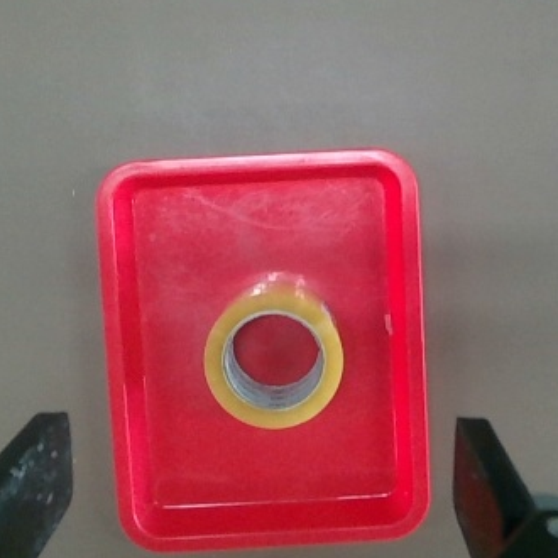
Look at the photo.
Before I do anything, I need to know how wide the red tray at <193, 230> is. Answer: 26.5cm
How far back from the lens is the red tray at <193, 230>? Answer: 57.2cm
